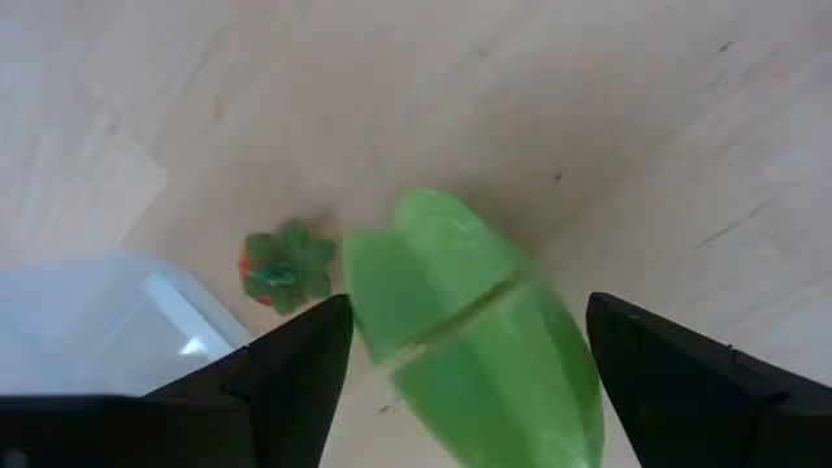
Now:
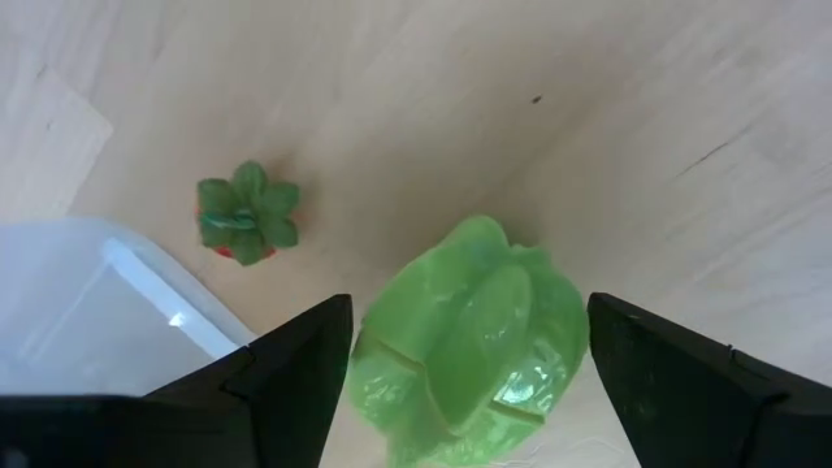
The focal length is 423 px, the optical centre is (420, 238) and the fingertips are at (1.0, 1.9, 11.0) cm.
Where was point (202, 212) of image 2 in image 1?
[248, 261]
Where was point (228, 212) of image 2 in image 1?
[270, 265]
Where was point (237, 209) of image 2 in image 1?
[278, 263]
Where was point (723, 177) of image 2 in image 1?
[731, 258]
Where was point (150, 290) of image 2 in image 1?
[186, 324]
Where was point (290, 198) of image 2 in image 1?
[328, 254]
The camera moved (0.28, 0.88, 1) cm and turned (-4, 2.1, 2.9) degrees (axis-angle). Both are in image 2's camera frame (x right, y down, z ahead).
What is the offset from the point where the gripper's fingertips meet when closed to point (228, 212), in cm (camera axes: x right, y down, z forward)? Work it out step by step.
Match in image 1: (270, 265)
Lens distortion: small
Corrected for the turn = (270, 265) rotated by (4, -2.1, -2.9) degrees = (254, 244)
Shift in y = 244 - 212 = 32 px
Pixels from centre = 244 - 238 = 6 px
Depth = (focal length * move down - pixels from centre * move ahead) / shift = (423 * 0.88 - 6 * 1) / 32 = (372.24 - 6) / 32 = 366.24 / 32 = 11.4 cm
Right of the camera = (x - centre x) * depth / focal length = (228 - 420) * 11.4 / 423 = -5.2 cm
Down from the camera = (y - centre y) * depth / focal length = (212 - 238) * 11.4 / 423 = -0.7 cm
Offset = (right, down, depth) - fingertips = (-5.2, -0.7, 11.4) - (1.0, 1.9, 11.0) = (-6.2, -2.6, 0.4) cm
Between the fingers? no
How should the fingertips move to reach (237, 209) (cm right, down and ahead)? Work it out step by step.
Match in image 1: (278, 263)
Lens distortion: small
Corrected for the turn = (278, 263) rotated by (4, -2.1, -2.9) degrees = (262, 241)
Shift in y = 241 - 209 = 32 px
Pixels from centre = 241 - 238 = 3 px
Depth = (focal length * move down - pixels from centre * move ahead) / shift = (423 * 0.88 - 3 * 1) / 32 = (372.24 - 3) / 32 = 369.24 / 32 = 11.5 cm
Right of the camera = (x - centre x) * depth / focal length = (237 - 420) * 11.5 / 423 = -5.0 cm
Down from the camera = (y - centre y) * depth / focal length = (209 - 238) * 11.5 / 423 = -0.8 cm
Offset = (right, down, depth) - fingertips = (-5.0, -0.8, 11.5) - (1.0, 1.9, 11.0) = (-6.0, -2.7, 0.5) cm
Between the fingers? no
